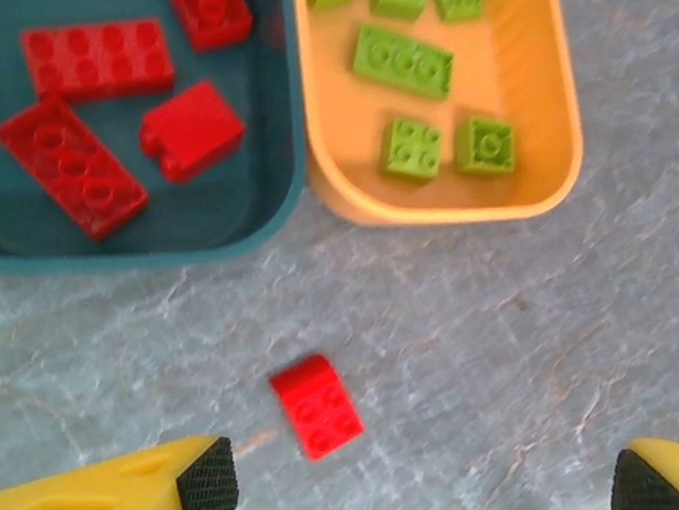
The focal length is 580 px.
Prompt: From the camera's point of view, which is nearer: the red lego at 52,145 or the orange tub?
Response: the red lego

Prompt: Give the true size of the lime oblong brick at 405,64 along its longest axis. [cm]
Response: 6.3 centimetres

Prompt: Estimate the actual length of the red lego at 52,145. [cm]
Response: 6.7 centimetres

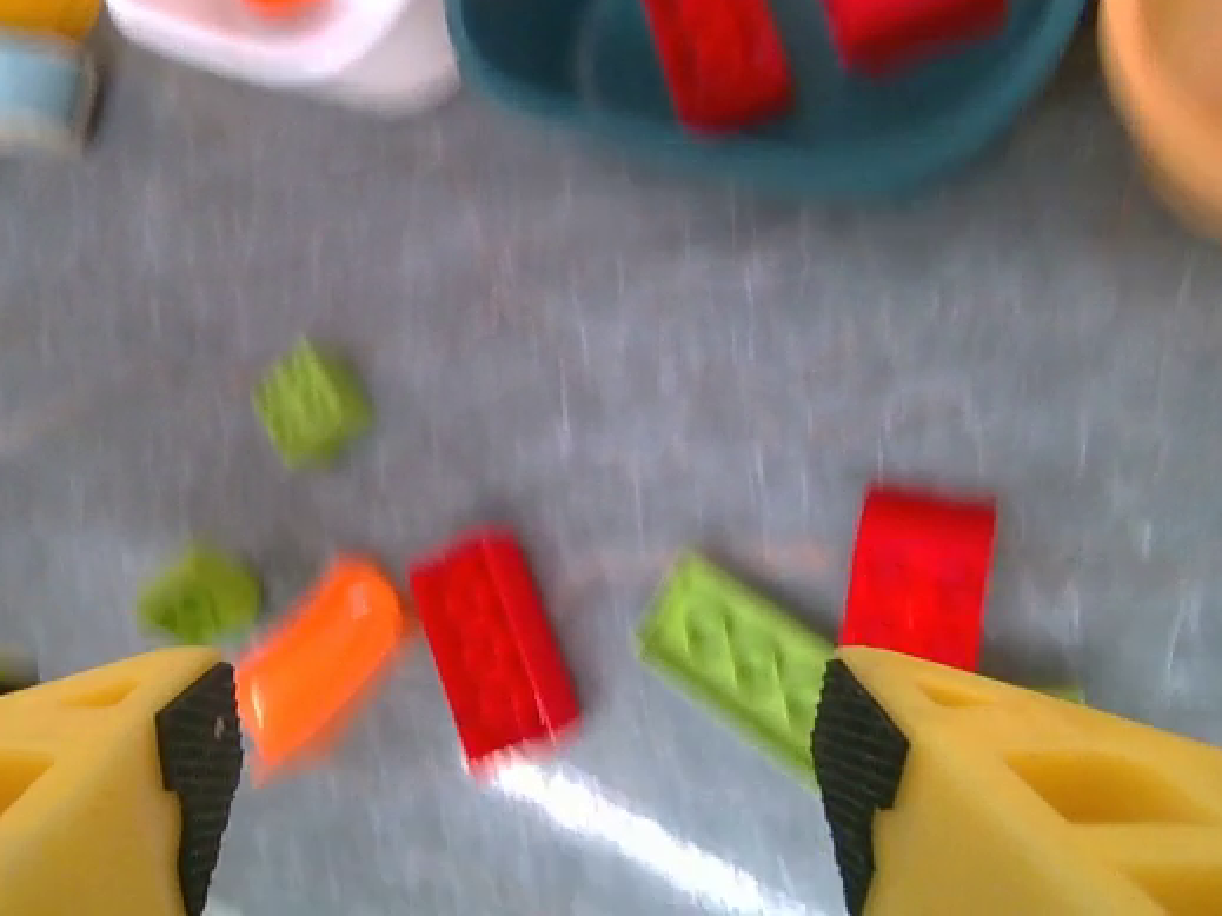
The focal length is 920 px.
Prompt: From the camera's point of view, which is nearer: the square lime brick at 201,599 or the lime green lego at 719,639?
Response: the lime green lego

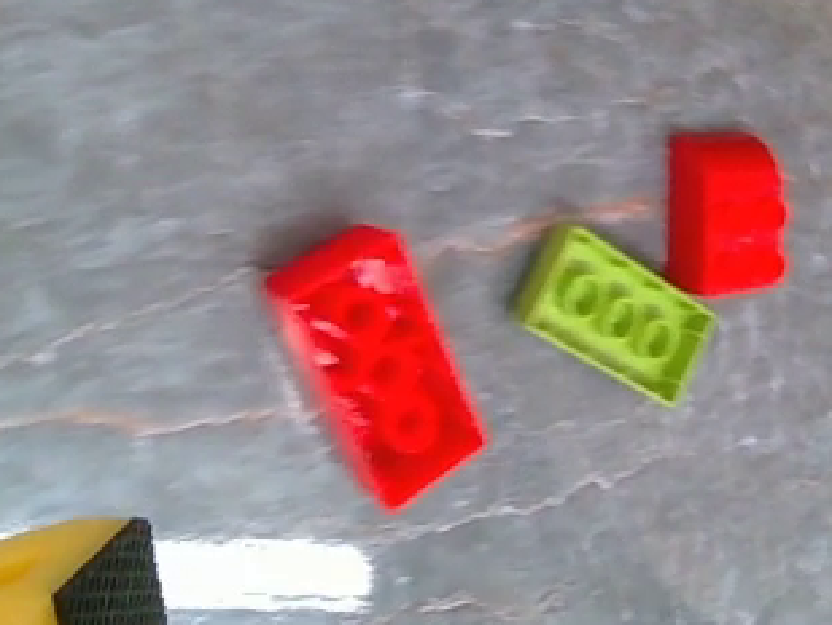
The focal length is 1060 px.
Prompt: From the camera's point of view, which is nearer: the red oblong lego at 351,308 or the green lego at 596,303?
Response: the red oblong lego

